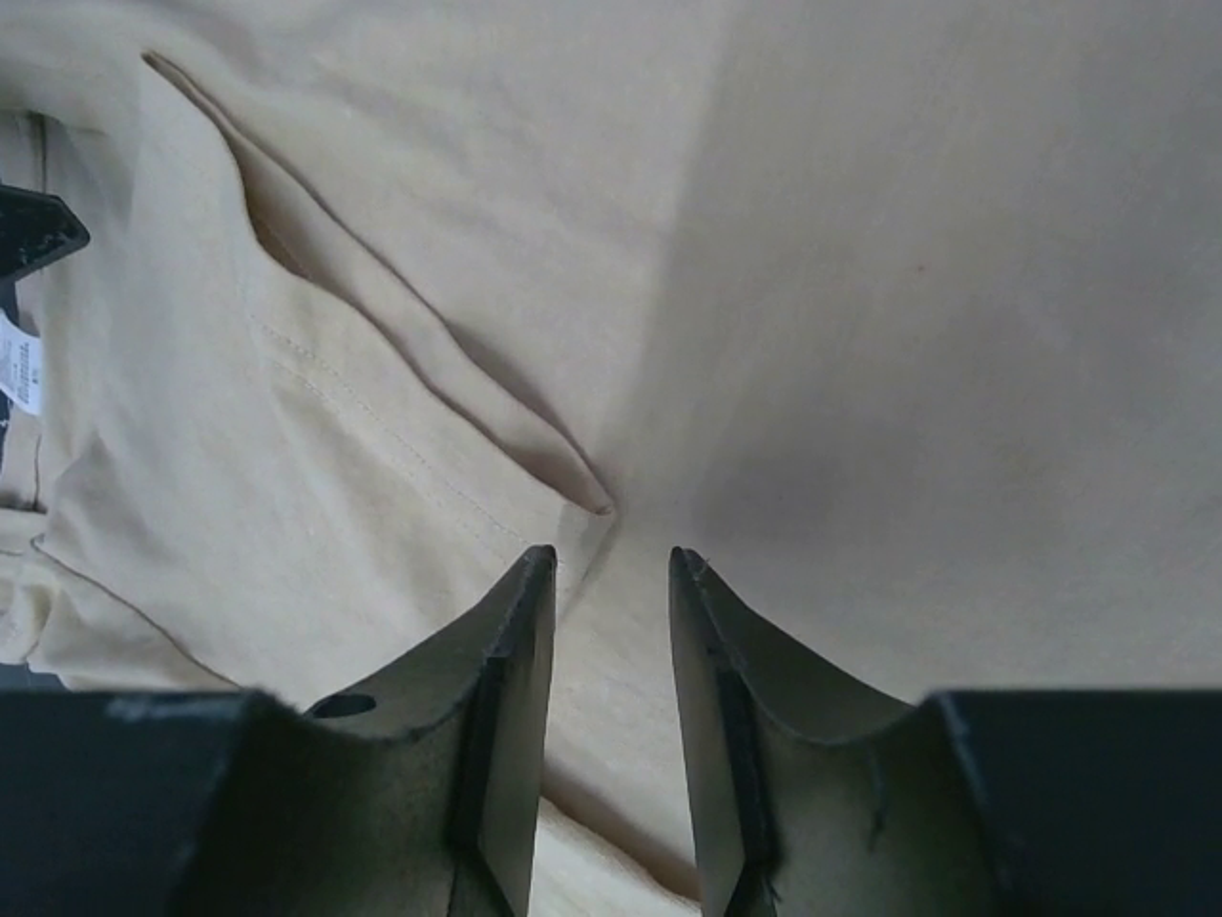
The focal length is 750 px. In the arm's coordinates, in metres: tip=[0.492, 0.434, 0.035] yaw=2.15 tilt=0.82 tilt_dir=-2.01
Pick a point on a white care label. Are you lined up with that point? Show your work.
White care label: pixel (20, 348)
Where the gripper would land if it went straight down: (643, 545)
Offset right in the image ≈ -0.248 m
Offset up in the image ≈ 0.039 m
Image right, in the arm's axes = (cos(yaw), sin(yaw)) = (cos(2.15), sin(2.15)) = (-0.547, 0.837)
Image up, in the arm's axes = (-sin(yaw), cos(yaw)) = (-0.837, -0.547)
Move = offset right * image right + offset up * image up = -0.248 * (-0.547, 0.837) + 0.039 * (-0.837, -0.547) = (0.103, -0.229) m
New position = tip + move = (0.492, 0.434) + (0.103, -0.229) = (0.595, 0.205) m
Length of the move = sqrt(0.103^2 + (-0.229)^2) = 0.251 m
Lined up (within 0.02 m)? 0.251 >= 0.02, so no
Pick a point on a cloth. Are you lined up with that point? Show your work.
Cloth: pixel (850, 277)
Where the gripper would land if it went straight down: (643, 545)
Offset right in the image ≈ 0.041 m
Offset up in the image ≈ 0.054 m
Image right, in the arm's axes = (cos(yaw), sin(yaw)) = (cos(2.15), sin(2.15)) = (-0.547, 0.837)
Image up, in the arm's axes = (-sin(yaw), cos(yaw)) = (-0.837, -0.547)
Move = offset right * image right + offset up * image up = 0.041 * (-0.547, 0.837) + 0.054 * (-0.837, -0.547) = (-0.068, 0.005) m
New position = tip + move = (0.492, 0.434) + (-0.068, 0.005) = (0.424, 0.439) m
Length of the move = sqrt((-0.068)^2 + 0.005^2) = 0.068 m
Lined up (within 0.02 m)? 0.068 >= 0.02, so no
